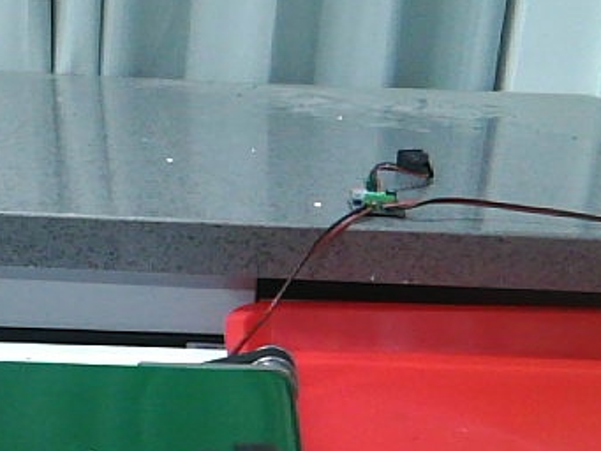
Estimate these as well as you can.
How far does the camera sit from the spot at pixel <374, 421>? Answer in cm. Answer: Approximately 51.9 cm
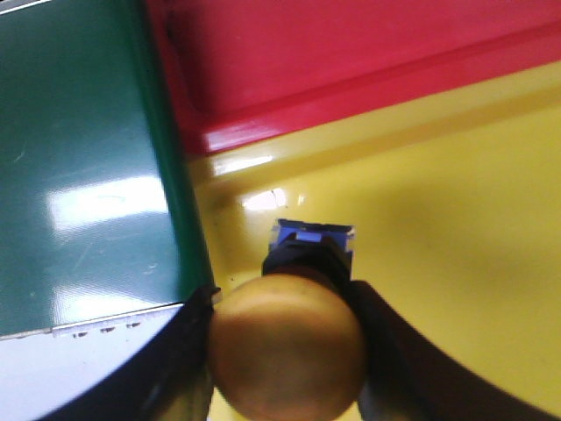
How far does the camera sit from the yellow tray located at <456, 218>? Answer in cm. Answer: Approximately 26.3 cm
